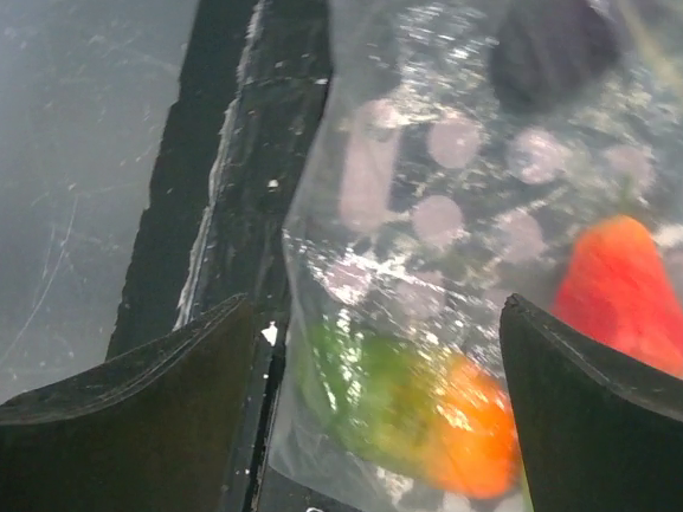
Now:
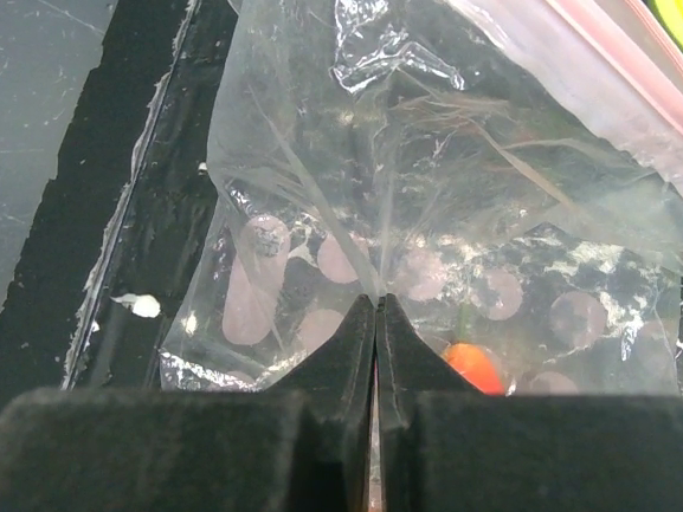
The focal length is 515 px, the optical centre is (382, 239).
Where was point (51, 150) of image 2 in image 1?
[143, 183]
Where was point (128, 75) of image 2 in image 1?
[202, 106]
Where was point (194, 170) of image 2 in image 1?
[265, 188]
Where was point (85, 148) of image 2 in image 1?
[171, 178]
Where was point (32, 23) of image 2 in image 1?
[121, 70]
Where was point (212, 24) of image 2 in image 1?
[273, 46]
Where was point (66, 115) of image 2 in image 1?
[154, 149]
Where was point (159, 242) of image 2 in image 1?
[239, 259]
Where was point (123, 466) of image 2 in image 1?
on the gripper
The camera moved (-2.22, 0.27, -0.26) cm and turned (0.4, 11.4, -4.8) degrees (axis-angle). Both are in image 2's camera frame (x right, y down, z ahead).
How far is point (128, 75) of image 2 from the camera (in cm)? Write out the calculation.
Same point in image 1: (202, 106)
Lens distortion: small
Corrected for the turn = (202, 106) rotated by (-0.4, -11.4, 4.8) degrees = (91, 77)
Shift in x = 91 - 128 = -37 px
Pixels from centre = 91 - 382 = -291 px
Depth = (focal length · move right - pixels from centre · move ahead) / shift = (515 · (-2.22) - (-291) · (-0.26)) / (-37) = (-1143.3 - 75.66) / (-37) = -1218.96 / (-37) = 32.9 cm
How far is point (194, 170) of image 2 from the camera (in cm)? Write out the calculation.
Same point in image 1: (265, 188)
Lens distortion: small
Corrected for the turn = (265, 188) rotated by (-0.4, -11.4, 4.8) degrees = (156, 174)
Shift in x = 156 - 194 = -38 px
Pixels from centre = 156 - 382 = -226 px
Depth = (focal length · move right - pixels from centre · move ahead) / shift = (515 · (-2.22) - (-226) · (-0.26)) / (-38) = (-1143.3 - 58.76) / (-38) = -1202.06 / (-38) = 31.6 cm
